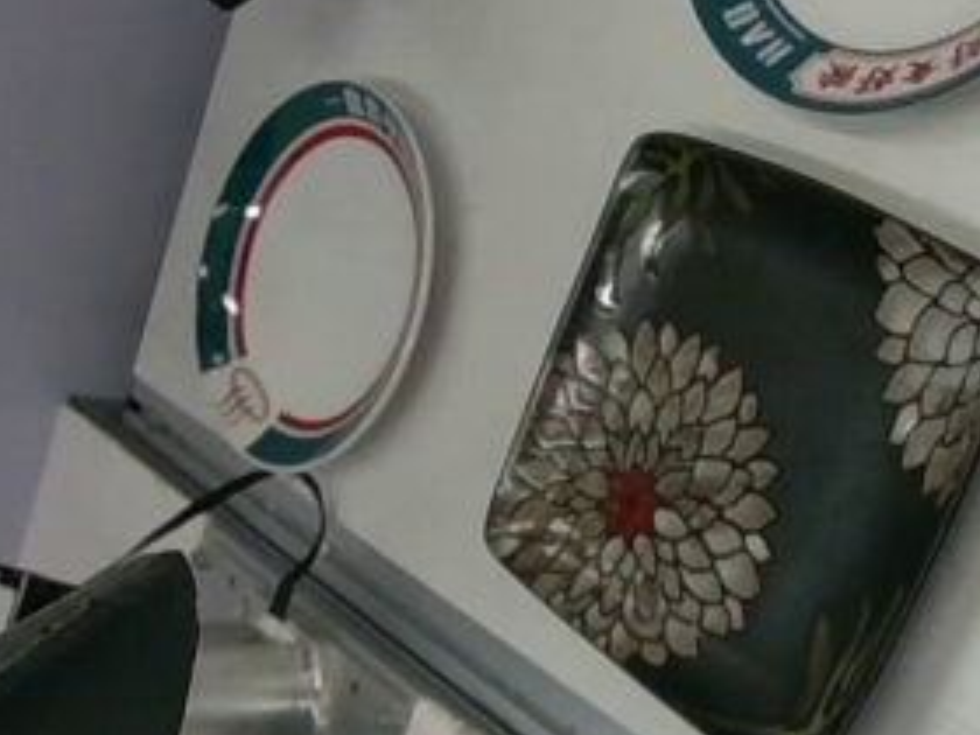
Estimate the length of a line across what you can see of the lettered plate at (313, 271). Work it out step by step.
Actual size ≈ 19.8 cm
Edge pixels: (265, 462), (365, 87)
Apparent size = √((365 - 265)² + (462 - 87)²) = 388 px
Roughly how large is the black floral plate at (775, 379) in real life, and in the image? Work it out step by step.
Actual size ≈ 19.1 cm
Edge pixels: (648, 684), (846, 197)
Apparent size = √((846 - 648)² + (684 - 197)²) = 526 px
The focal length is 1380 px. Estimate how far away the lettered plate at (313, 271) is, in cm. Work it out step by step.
Distance from the camera = focal length · actual size / apparent size = 1380 · 19.8 / 388 = 70.4 cm
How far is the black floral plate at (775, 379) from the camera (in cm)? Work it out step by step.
Distance from the camera = focal length · actual size / apparent size = 1380 · 19.1 / 526 = 50.1 cm
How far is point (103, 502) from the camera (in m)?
0.827
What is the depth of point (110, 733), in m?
0.125
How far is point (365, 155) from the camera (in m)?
0.692
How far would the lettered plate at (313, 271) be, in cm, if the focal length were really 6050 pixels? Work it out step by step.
Distance from the camera = focal length · actual size / apparent size = 6050 · 19.8 / 388 = 308.7 cm
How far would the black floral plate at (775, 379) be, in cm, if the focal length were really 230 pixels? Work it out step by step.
Distance from the camera = focal length · actual size / apparent size = 230 · 19.1 / 526 = 8.4 cm
